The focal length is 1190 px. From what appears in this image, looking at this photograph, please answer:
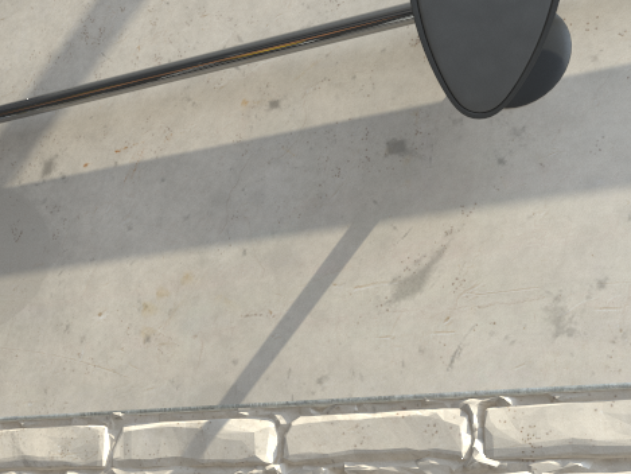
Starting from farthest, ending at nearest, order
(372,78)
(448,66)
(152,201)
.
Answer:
(152,201), (372,78), (448,66)

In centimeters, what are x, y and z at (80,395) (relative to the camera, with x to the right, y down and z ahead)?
(-35, 23, 174)

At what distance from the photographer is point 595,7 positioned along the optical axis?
1.52m

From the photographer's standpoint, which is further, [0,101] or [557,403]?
[0,101]

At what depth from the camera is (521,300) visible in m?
1.46

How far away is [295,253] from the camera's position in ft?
5.36

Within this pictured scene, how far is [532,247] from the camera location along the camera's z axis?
147cm

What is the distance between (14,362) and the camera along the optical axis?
1827 millimetres

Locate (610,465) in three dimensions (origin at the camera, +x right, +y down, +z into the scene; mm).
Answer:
(321, 250, 1368)

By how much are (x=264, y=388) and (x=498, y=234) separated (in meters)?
0.37

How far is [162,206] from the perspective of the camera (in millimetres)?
1771

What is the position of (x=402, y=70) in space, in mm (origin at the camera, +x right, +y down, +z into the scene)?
(118, -226, 1632)

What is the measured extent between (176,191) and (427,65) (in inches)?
16.4

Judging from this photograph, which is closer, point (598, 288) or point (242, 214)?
point (598, 288)

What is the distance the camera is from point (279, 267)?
1639 mm

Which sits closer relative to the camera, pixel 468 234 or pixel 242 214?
pixel 468 234

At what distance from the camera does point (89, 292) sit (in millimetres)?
1791

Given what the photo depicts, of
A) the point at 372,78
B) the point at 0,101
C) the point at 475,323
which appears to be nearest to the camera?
the point at 475,323

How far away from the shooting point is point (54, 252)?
185 centimetres

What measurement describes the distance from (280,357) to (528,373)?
1.10 feet

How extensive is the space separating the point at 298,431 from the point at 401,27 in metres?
0.57

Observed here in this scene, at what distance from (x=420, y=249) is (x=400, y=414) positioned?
0.21 m

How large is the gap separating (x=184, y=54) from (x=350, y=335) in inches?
21.9
